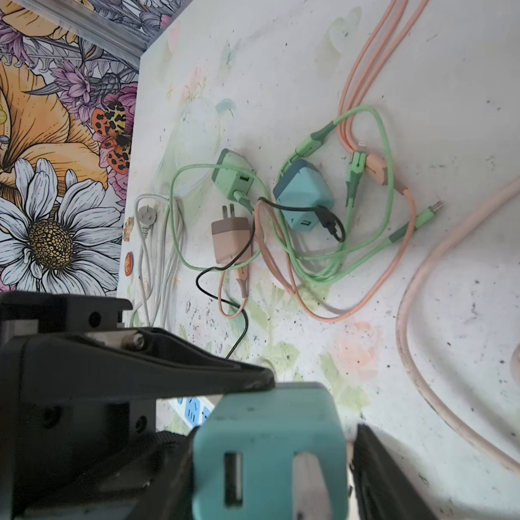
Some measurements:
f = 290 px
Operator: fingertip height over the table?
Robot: 0.139 m
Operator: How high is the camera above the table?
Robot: 0.207 m
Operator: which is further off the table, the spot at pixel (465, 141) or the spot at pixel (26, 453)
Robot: the spot at pixel (26, 453)
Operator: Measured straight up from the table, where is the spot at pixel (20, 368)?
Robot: 0.200 m
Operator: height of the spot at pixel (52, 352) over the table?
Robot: 0.193 m
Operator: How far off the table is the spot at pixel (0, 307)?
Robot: 0.206 m
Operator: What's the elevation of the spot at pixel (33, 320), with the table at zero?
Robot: 0.196 m
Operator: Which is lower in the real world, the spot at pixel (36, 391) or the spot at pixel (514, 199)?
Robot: the spot at pixel (514, 199)
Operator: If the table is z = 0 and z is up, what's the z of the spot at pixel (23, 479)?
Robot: 0.198 m
